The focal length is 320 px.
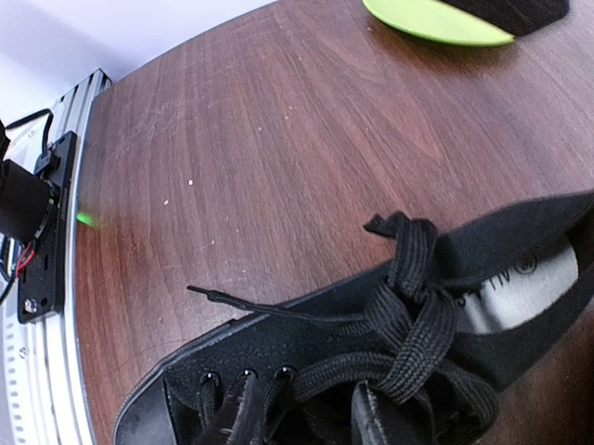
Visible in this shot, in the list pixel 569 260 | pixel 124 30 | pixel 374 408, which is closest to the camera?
pixel 374 408

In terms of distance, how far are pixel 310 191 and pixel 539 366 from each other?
159 millimetres

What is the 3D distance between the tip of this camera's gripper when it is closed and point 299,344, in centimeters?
2.3

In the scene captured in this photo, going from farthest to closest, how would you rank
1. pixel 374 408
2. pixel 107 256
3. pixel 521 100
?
1. pixel 107 256
2. pixel 521 100
3. pixel 374 408

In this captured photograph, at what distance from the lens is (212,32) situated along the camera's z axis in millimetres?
285

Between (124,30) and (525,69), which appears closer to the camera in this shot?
(525,69)

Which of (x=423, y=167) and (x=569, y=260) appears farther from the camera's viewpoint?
(x=423, y=167)

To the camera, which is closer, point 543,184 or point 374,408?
point 374,408

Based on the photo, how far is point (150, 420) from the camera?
4.15 inches

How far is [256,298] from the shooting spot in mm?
164

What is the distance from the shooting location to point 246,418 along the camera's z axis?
66mm

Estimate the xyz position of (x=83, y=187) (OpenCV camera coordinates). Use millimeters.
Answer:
(-200, -30, 240)

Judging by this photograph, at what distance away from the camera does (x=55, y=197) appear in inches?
8.85

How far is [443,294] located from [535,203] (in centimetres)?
6.8

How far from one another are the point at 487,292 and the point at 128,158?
269 mm

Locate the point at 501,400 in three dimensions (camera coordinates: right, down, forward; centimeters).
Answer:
(9.6, 8.7, 11.3)

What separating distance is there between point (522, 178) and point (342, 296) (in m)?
0.13

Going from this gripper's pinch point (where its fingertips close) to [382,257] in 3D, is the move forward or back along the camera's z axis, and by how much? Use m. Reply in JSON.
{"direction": "forward", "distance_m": 0.064}

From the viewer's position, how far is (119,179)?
0.752 feet

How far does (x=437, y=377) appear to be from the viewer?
7.9cm

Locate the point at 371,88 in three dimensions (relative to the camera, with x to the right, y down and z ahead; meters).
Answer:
(0.048, -0.091, 0.201)

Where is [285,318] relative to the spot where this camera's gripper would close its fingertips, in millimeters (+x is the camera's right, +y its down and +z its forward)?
(-8, -16, 28)

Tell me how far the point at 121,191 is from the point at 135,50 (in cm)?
22.3

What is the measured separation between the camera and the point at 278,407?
88mm

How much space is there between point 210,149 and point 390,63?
0.15 m

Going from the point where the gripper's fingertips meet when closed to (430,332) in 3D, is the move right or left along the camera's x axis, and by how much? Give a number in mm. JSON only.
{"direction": "right", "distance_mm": 31}

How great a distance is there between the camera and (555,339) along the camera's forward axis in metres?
0.08
